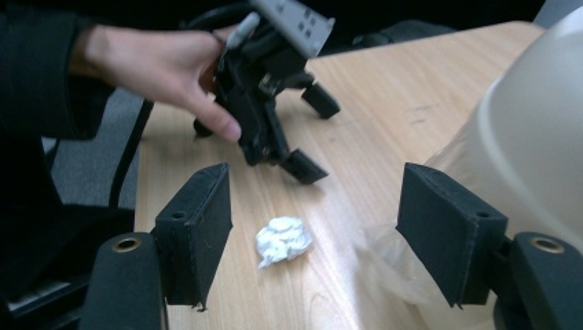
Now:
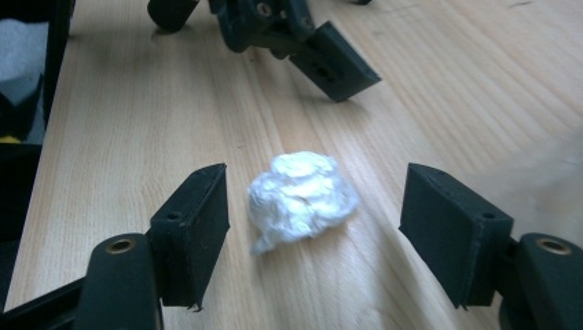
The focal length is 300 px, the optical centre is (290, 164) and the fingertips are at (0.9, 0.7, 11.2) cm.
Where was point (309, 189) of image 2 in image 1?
[287, 235]
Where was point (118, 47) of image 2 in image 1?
[173, 146]
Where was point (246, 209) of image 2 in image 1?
[255, 247]
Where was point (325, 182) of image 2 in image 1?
[295, 232]
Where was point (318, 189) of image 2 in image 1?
[291, 235]
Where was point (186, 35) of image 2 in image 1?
[214, 138]
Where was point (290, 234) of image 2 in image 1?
[278, 257]
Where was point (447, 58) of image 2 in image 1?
[371, 157]
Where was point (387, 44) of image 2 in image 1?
[337, 147]
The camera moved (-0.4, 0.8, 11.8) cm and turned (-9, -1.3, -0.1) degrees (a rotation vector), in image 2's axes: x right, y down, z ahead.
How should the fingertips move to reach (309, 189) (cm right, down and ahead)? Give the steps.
Same point in image 1: (287, 235)
Lens distortion: small
With the camera's turn undone = (287, 235) rotated by (9, 1.3, 0.1) degrees = (294, 187)
Parallax in x = 294 − 309 = -15 px
Pixels from centre = 294 − 290 = 4 px
Depth = (focal length × move right − pixels from centre × move ahead) ÷ parallax = (300 × (-0.4) − 4 × 11.8) ÷ (-15) = (-120 − 47.2) ÷ (-15) = -167.2 ÷ (-15) = 11.1 cm
Right of the camera = (x − centre x) × depth ÷ focal length = (309 − 290) × 11.1 ÷ 300 = 0.7 cm
Down from the camera = (y − centre y) × depth ÷ focal length = (189 − 164) × 11.1 ÷ 300 = 0.9 cm
From the fingertips = (right, down, depth) − fingertips = (0.7, 0.9, 11.1) − (0.9, 0.7, 11.2) = (-0.2, 0.2, -0.1) cm
Is that point where the fingertips would close? yes
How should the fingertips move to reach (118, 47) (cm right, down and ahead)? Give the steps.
Same point in image 1: (173, 146)
Lens distortion: small
With the camera's turn undone = (173, 146) rotated by (9, 1.3, 0.1) degrees = (178, 98)
Parallax in x = 178 − 118 = 60 px
Pixels from centre = 178 − 290 = -112 px
Depth = (focal length × move right − pixels from centre × move ahead) ÷ parallax = (300 × (-0.4) − (-112) × 11.8) ÷ 60 = (-120 − (-1321.6)) ÷ 60 = 1201.6 ÷ 60 = 20.0 cm
Right of the camera ≈ -11.6 cm
Down from the camera ≈ -7.9 cm
From the fingertips = (right, down, depth) − fingertips = (-11.6, -7.9, 20.0) − (0.9, 0.7, 11.2) = (-12.5, -8.6, 8.8) cm
Is that point where the fingertips would close? no
